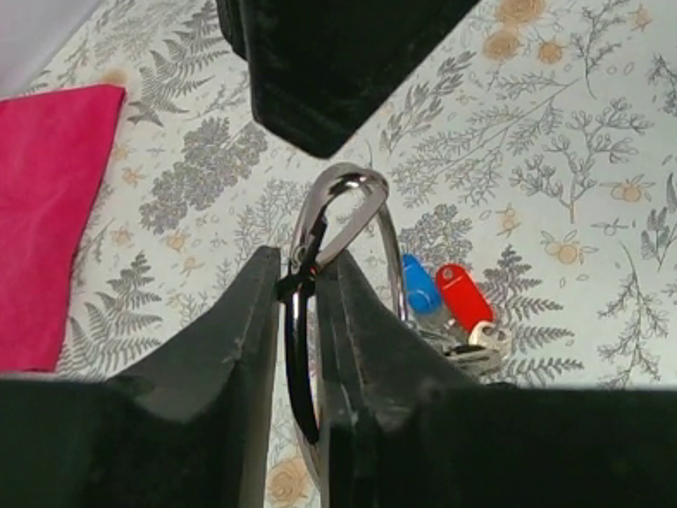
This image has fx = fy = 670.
- fingertips to the blue key along approach axis: 5.6 in
- the blue key left/right of gripper: right
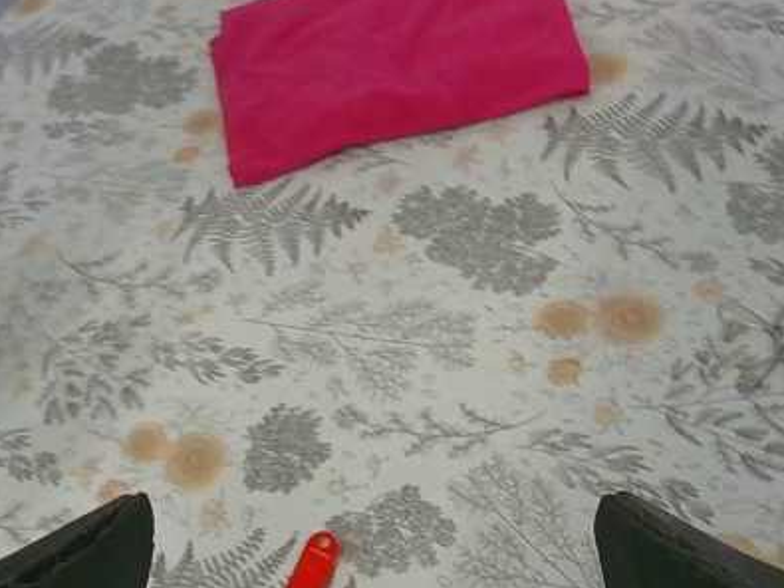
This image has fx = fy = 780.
- fingertips to the red key at (322, 551) along approach axis: 5.5 in
- the red key at (322, 551) left/right of gripper: left
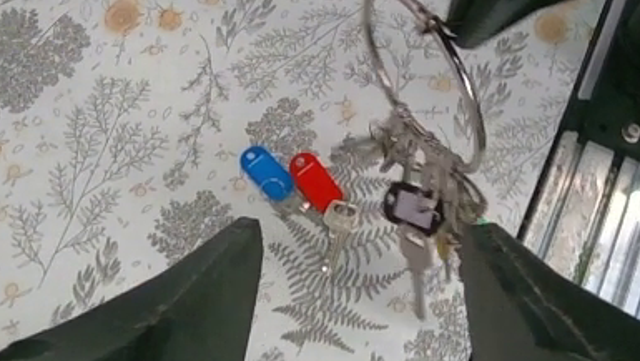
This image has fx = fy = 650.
- fingertips to the red key at (313, 180) along approach axis: 8.0 in
- the blue key at (261, 167) left/right of gripper: left
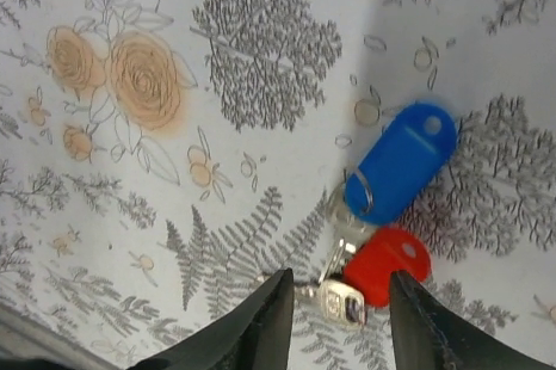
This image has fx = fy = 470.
- fingertips to the blue key at (418, 143) along approach axis: 1.4 in
- the red key at (391, 251) left/right of gripper: right
